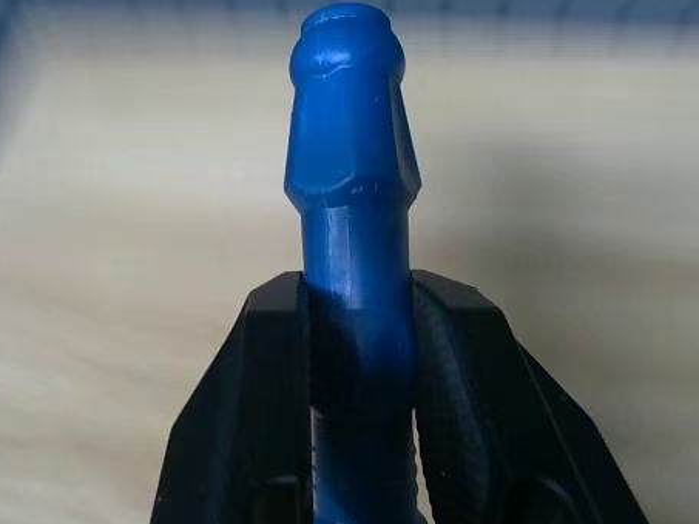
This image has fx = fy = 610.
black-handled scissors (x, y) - not in view
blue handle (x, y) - <354, 216>
